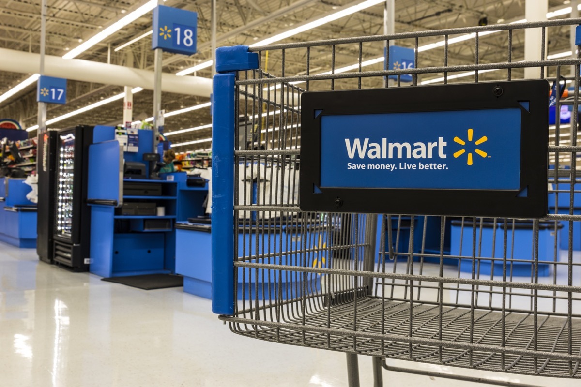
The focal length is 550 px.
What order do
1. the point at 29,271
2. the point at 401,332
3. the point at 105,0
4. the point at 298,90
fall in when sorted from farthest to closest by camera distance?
1. the point at 105,0
2. the point at 29,271
3. the point at 298,90
4. the point at 401,332

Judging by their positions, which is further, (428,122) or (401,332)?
(401,332)

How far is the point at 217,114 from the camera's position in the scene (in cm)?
116

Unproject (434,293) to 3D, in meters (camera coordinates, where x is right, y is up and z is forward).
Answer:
(1.30, -0.91, 5.01)

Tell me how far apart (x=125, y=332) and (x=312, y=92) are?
2.87m

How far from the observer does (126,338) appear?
3322 mm

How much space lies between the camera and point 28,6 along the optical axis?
1416cm

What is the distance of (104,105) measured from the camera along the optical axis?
24.5 metres

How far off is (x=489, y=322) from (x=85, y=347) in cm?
244

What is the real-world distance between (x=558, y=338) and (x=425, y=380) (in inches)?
61.8

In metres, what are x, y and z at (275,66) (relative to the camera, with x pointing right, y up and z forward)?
(-0.50, 4.14, 17.95)

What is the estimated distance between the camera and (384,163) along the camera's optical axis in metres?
1.00

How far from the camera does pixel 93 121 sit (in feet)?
101

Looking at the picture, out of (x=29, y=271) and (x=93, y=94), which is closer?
(x=29, y=271)

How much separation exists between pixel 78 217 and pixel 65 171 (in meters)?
0.84

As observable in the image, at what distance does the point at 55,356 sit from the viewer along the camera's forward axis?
2.92m

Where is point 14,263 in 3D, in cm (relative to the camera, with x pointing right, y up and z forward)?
(-332, -85, 663)

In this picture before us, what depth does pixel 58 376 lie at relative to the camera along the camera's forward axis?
8.54ft

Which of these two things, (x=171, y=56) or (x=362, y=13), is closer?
(x=362, y=13)

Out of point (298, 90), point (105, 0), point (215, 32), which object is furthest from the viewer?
point (105, 0)

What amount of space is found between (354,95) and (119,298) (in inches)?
160

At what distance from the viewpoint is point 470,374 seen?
2.68m

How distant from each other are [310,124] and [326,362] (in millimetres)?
2107
